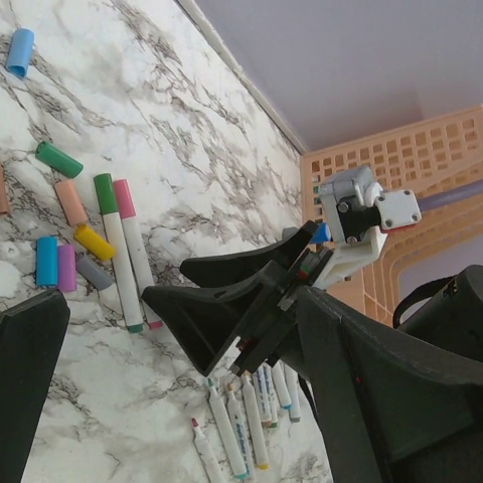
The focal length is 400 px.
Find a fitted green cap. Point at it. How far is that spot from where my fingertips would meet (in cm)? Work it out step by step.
Where the fingertips would meet: pixel (180, 296), depth: about 14.9 cm
Fitted green cap: pixel (108, 201), depth: about 29.3 cm
Ahead = object depth - fingertip depth = 29.3 - 14.9 = 14.4 cm
Right of the fingertips: about -6.1 cm
Down from the fingertips: about -5.2 cm
Straight-line distance = sqrt(ahead^2 + right^2 + down^2) = sqrt(14.4^2 + (-6.1)^2 + (-5.2)^2) = 16.5 cm
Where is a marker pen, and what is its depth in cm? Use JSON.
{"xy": [217, 405], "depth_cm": 37.2}
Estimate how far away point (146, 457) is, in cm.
29.9
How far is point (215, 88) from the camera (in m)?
0.481
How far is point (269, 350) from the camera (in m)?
0.257
